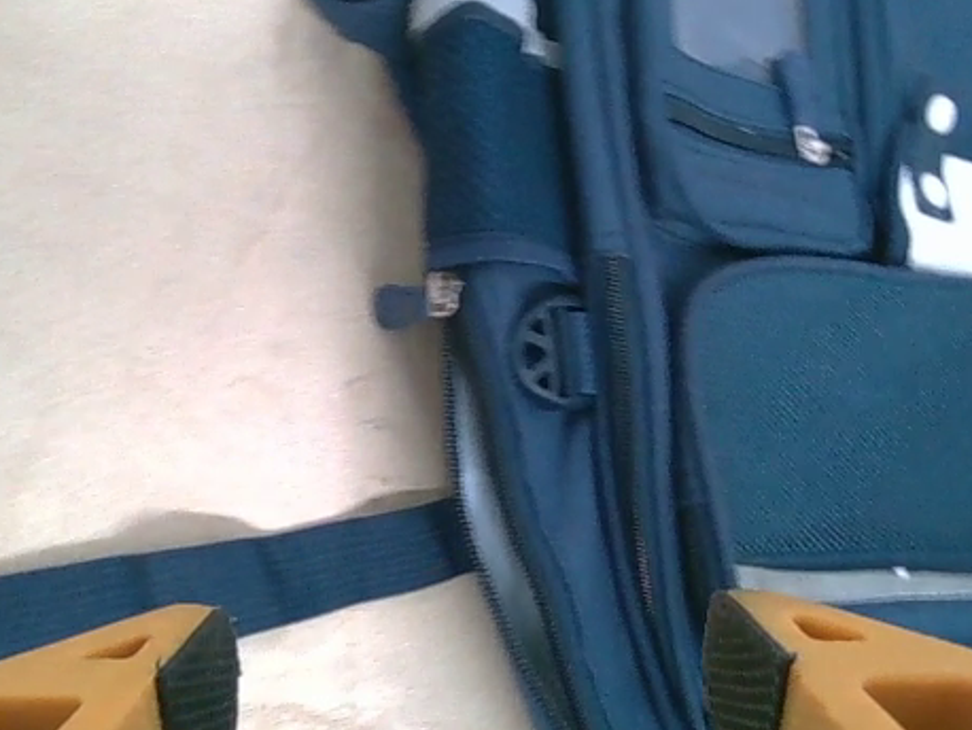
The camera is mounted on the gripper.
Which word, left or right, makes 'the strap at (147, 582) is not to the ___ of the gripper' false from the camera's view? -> left
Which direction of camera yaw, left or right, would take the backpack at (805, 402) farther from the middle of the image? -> left
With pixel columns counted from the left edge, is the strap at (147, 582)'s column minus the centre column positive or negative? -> negative
